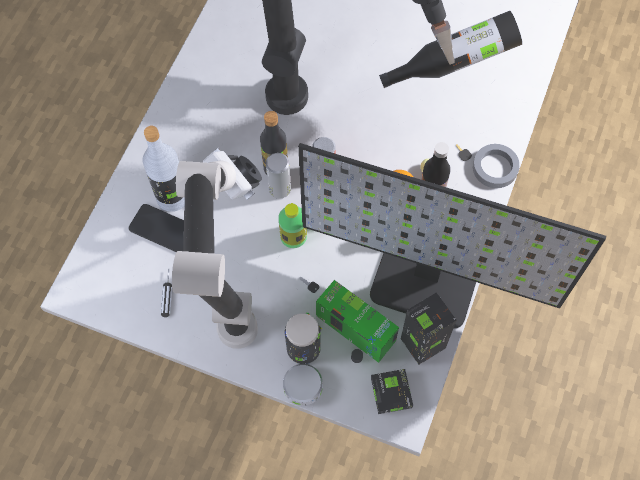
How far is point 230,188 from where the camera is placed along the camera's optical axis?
6.210 feet

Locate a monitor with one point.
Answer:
[440, 236]

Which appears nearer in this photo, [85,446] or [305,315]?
[305,315]

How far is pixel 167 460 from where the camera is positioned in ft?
8.832

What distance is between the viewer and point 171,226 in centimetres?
218.3

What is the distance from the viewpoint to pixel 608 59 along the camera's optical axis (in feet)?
10.647

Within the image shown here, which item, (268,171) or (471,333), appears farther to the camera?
(471,333)

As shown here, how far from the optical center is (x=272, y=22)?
2019 mm

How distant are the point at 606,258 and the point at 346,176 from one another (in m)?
1.440

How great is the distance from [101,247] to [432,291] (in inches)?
30.14

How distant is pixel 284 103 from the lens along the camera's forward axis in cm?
228.7

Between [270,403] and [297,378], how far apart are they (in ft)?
2.562

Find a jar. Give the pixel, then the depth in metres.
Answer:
(303, 338), 1.936 metres

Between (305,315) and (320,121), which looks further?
(320,121)

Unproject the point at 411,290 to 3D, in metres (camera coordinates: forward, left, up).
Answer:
(2.113, -0.206, -0.113)

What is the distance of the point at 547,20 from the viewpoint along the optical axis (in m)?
2.426

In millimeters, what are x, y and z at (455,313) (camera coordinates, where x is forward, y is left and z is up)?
(2090, -301, -163)

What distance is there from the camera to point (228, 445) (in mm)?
2709

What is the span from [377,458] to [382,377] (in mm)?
755
